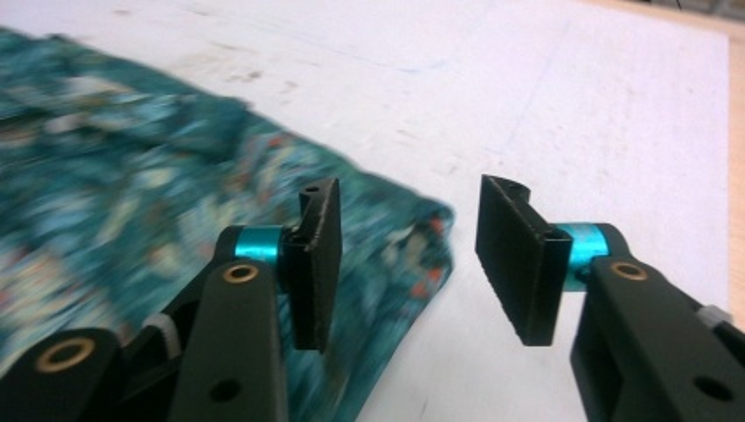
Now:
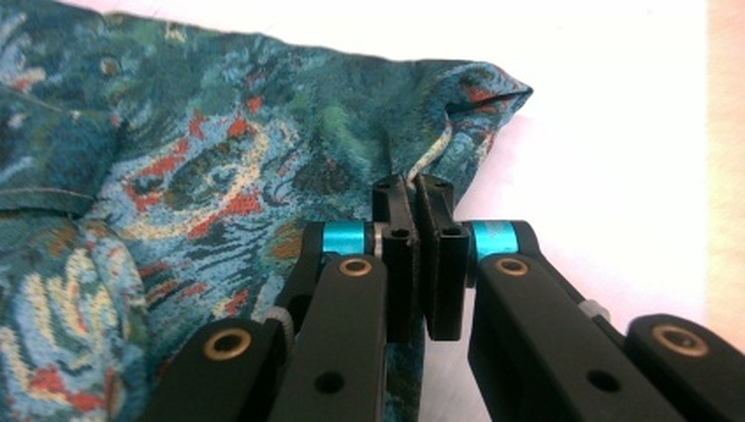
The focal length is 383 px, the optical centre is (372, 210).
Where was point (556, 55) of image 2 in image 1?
[628, 110]
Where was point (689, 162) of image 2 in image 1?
[718, 180]
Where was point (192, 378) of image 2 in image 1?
on the gripper
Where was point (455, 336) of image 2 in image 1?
on the gripper
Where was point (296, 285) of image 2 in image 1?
on the gripper
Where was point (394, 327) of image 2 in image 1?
on the gripper
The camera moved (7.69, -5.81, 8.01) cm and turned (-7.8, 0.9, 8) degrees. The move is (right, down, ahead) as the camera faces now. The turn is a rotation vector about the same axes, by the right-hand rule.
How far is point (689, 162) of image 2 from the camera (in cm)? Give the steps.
Same point in image 1: (718, 180)
Lens distortion: small
Corrected for the turn = (718, 180) rotated by (7.8, -0.9, -8) degrees = (706, 79)
Disparity in y = 79 − 162 = -83 px
Pixels from centre = 79 − 210 = -131 px
Depth = (focal length × move down − pixels from centre × move ahead) ÷ disparity = (383 × (-5.81) − (-131) × 8.01) ÷ (-83) = (-2225.23 − (-1049.31)) ÷ (-83) = -1175.92 ÷ (-83) = 14.2 cm
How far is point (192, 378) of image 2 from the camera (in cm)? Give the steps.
Same point in image 1: it moves with the camera, so can't triangulate
Depth ≈ 5.1 cm
